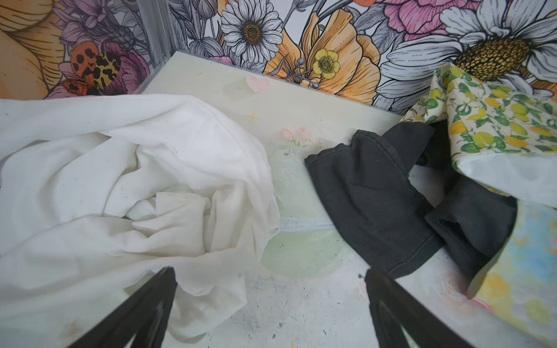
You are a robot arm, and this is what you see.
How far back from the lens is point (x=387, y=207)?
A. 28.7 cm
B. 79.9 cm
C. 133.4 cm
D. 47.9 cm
A
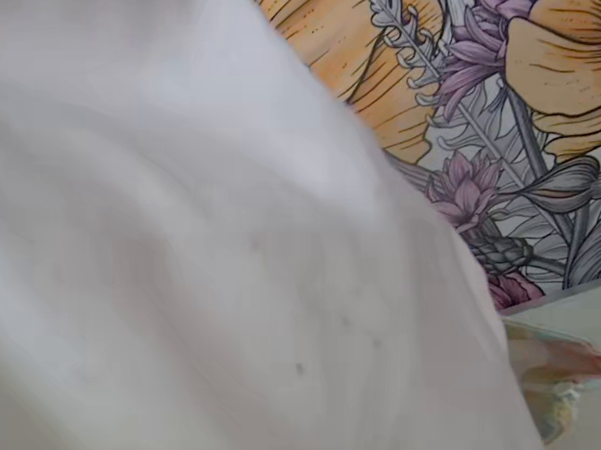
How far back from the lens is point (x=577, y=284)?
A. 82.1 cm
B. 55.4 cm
B
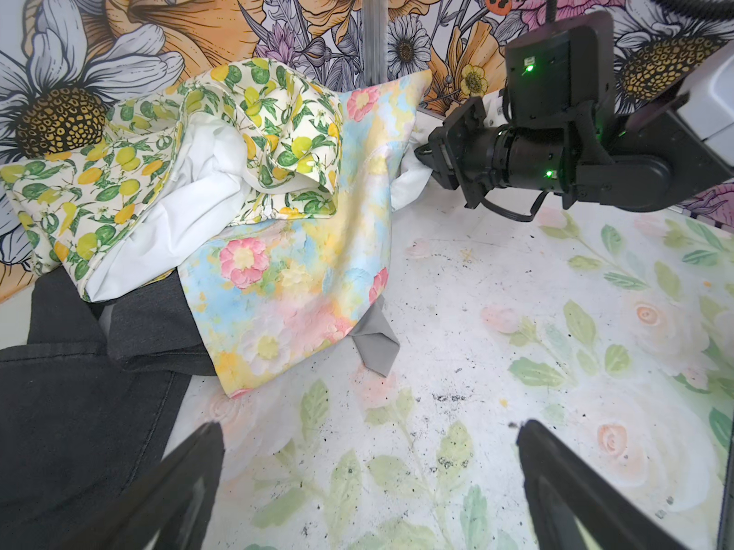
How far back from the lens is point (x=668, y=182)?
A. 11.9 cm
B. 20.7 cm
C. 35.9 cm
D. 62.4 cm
B
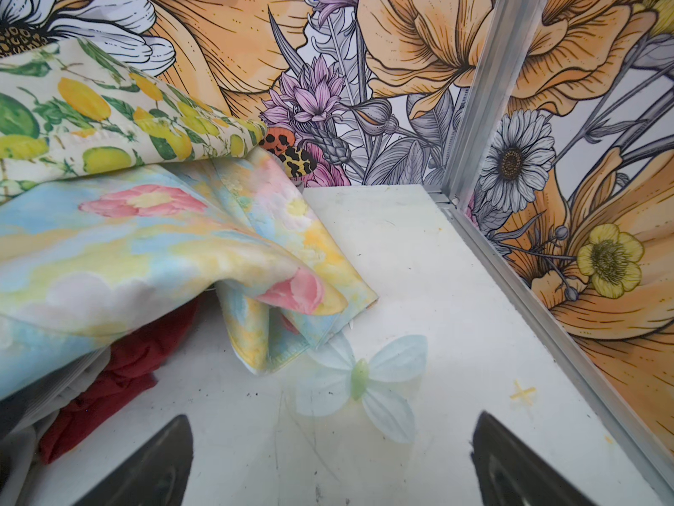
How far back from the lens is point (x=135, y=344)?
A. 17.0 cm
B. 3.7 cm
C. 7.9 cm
A
